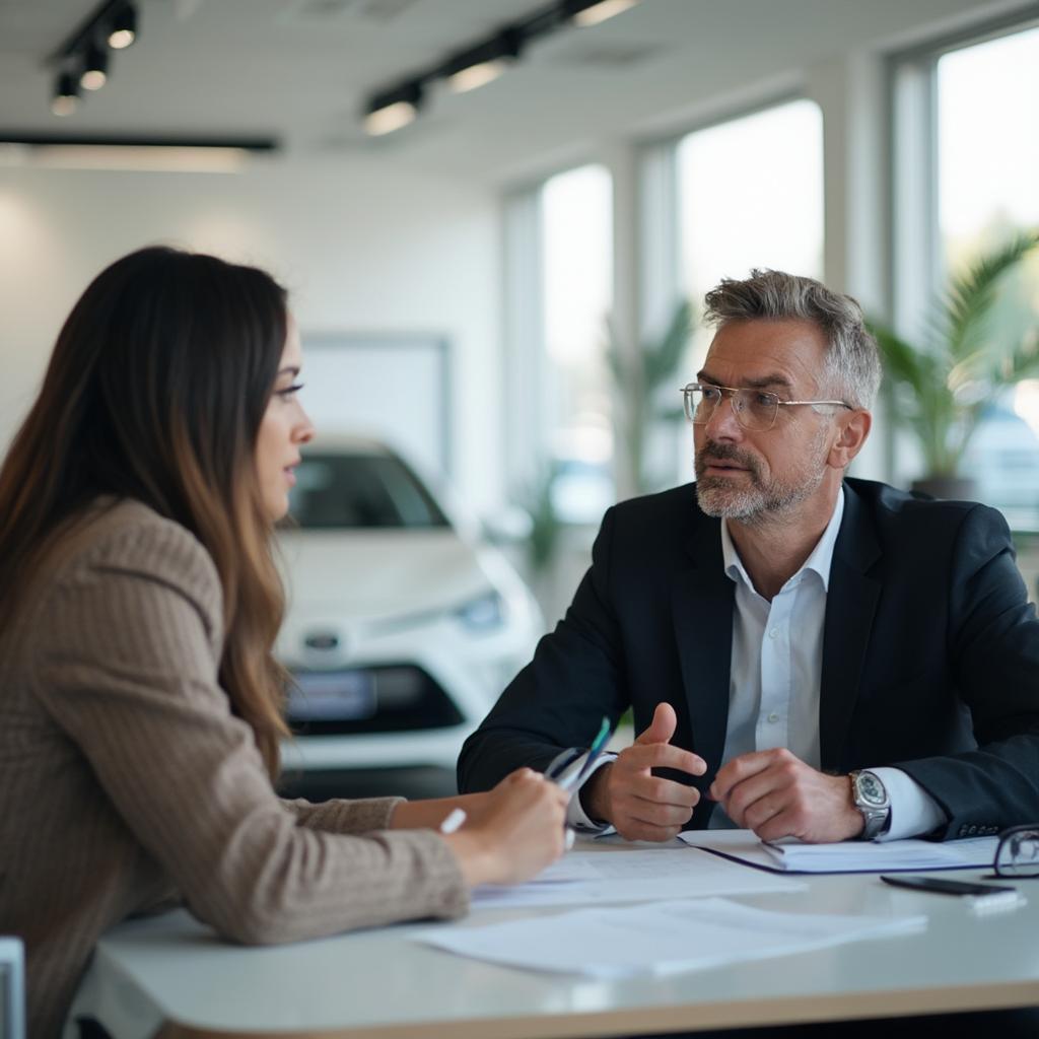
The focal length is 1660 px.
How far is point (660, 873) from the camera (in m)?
1.81
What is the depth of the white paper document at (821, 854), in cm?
197.8
